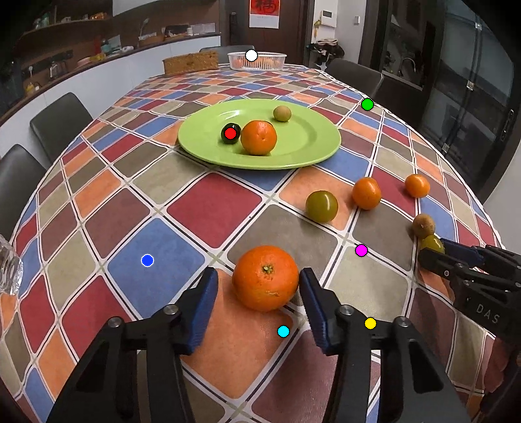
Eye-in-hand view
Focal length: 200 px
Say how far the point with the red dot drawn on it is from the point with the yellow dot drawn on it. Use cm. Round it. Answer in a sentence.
Measured in 3D, the distance from the point with the red dot drawn on it to the point with the yellow dot drawn on it is 23 centimeters.

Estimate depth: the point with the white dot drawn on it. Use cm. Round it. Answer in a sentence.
Relative to the camera, the point with the white dot drawn on it sits at a depth of 57 centimeters.

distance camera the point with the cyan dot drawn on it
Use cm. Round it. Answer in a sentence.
Looking through the camera, the point with the cyan dot drawn on it is about 11 centimeters away.

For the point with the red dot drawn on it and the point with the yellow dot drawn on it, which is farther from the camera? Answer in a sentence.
Measured from the camera, the farther of the point with the red dot drawn on it and the point with the yellow dot drawn on it is the point with the red dot drawn on it.

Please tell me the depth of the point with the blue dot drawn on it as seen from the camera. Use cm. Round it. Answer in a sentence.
From the look of it, the point with the blue dot drawn on it is 14 centimeters from the camera.

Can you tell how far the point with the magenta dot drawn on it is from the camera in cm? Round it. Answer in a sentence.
Seen from the camera, the point with the magenta dot drawn on it lies at a depth of 15 centimeters.

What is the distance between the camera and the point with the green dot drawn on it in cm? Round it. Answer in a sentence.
The point with the green dot drawn on it sits 45 centimeters from the camera.

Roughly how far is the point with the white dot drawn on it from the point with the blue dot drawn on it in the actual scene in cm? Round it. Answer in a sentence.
The straight-line distance between the point with the white dot drawn on it and the point with the blue dot drawn on it is 79 centimeters.

